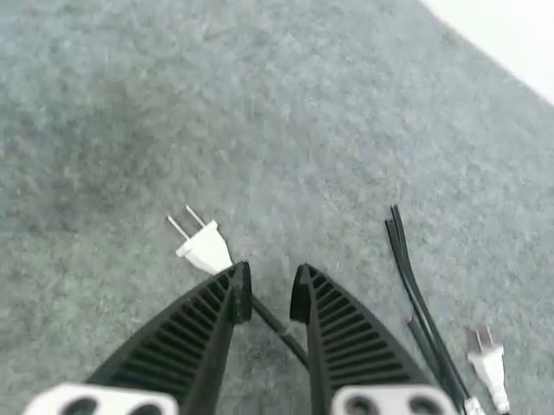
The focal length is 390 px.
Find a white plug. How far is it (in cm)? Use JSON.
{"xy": [206, 249], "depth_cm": 20.0}
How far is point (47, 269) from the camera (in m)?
0.173
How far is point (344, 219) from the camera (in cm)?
25.7
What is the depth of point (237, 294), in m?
0.116
